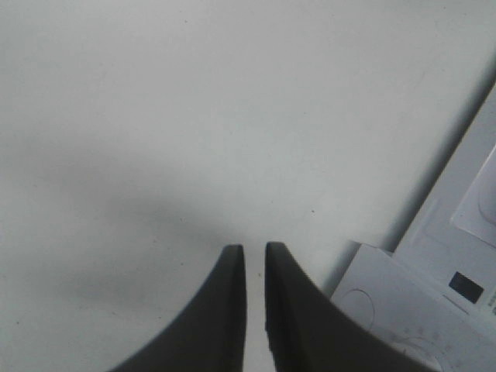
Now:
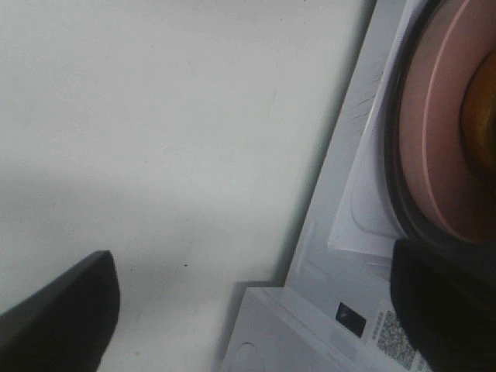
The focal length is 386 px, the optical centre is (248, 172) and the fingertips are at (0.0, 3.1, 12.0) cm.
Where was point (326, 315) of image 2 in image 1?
[438, 281]
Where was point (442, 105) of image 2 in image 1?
out of view
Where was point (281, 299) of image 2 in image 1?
[395, 260]
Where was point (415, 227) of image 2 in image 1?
out of view
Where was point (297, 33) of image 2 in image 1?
[455, 24]
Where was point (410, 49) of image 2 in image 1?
out of view
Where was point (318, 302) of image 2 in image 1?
[431, 269]
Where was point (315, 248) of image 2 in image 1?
[435, 221]
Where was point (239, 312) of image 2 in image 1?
[350, 264]
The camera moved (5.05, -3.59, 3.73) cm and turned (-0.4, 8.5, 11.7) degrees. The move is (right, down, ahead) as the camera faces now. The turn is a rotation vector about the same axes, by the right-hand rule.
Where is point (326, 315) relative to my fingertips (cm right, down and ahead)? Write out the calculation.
In image 1: (438, 281)
Lens distortion: small
Corrected for the turn = (438, 281) rotated by (0.4, -8.5, -11.7) degrees = (388, 239)
Shift in y = 239 - 315 = -76 px
Pixels from centre = 239 - 172 = 67 px
Depth = (focal length × move down - pixels from centre × move ahead) / shift = (386 × (-3.59) - 67 × 3.73) / (-76) = (-1385.74 - 249.91) / (-76) = -1635.65 / (-76) = 21.5 cm
Right of the camera = (x - centre x) × depth / focal length = (326 - 248) × 21.5 / 386 = 4.3 cm
Down from the camera = (y - centre y) × depth / focal length = (315 - 172) × 21.5 / 386 = 8.0 cm
From the fingertips = (right, down, depth) - fingertips = (4.3, 8.0, 21.5) - (0.0, 3.1, 12.0) = (4.3, 4.9, 9.5) cm
Between the fingers? no
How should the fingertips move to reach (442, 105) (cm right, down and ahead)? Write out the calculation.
In image 1: out of view, so can't triangulate
Estimated depth ≈ 29.1 cm
Right of the camera ≈ 14.4 cm
Down from the camera ≈ -4.9 cm
From the fingertips = (right, down, depth) - fingertips = (14.4, -4.9, 29.1) - (0.0, 3.1, 12.0) = (14.4, -8.0, 17.1) cm
Between the fingers? no
